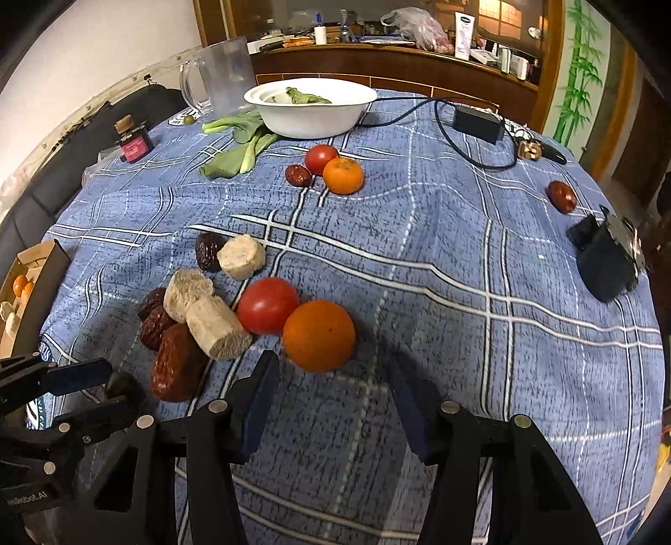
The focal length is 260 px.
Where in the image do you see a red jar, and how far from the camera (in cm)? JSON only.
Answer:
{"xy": [133, 142], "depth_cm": 29.4}

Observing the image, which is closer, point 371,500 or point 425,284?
point 371,500

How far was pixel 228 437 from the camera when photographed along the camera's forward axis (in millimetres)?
64

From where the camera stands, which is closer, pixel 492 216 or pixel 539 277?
pixel 539 277

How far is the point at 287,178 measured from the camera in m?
0.21

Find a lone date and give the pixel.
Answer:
(561, 196)

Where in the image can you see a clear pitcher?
[222, 77]

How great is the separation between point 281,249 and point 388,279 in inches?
2.87

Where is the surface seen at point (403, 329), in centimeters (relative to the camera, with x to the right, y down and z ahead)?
(3.8, 2.1, 13.3)

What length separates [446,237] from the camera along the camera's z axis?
150mm

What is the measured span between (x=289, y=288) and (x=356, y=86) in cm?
29.0

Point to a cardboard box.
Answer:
(29, 284)

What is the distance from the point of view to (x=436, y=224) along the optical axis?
15.3 centimetres

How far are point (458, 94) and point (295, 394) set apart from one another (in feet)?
2.71

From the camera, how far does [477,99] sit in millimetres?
499

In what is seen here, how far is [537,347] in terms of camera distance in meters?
0.12

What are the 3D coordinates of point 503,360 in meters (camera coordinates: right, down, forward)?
(0.097, 0.040, 0.118)

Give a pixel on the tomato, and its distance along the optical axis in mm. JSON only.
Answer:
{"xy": [268, 305], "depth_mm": 122}

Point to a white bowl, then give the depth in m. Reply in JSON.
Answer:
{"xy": [312, 122], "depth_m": 0.222}

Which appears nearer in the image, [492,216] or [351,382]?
[351,382]

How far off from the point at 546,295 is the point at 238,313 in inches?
7.94

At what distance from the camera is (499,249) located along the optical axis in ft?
0.52

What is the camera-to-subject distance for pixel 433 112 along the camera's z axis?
1.010ft
